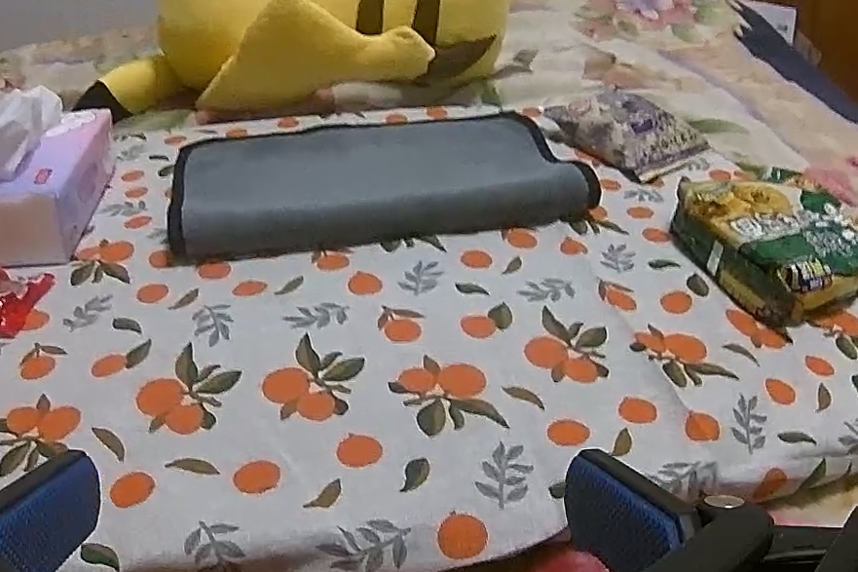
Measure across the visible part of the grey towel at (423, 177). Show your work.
Physical size ≈ 30.0 cm
Endpoints: (169, 205), (580, 160)
Apparent size = √((580 − 169)² + (205 − 160)²) = 413 px
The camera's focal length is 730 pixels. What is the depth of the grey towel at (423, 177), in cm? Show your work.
Distance from the camera = focal length × physical size ÷ apparent size = 730 × 30.0 ÷ 413 = 53.0 cm
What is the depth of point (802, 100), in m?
0.79
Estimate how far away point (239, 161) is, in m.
0.58
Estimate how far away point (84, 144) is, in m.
0.52
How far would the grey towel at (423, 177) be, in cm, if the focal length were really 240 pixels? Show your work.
Distance from the camera = focal length × physical size ÷ apparent size = 240 × 30.0 ÷ 413 = 17.4 cm
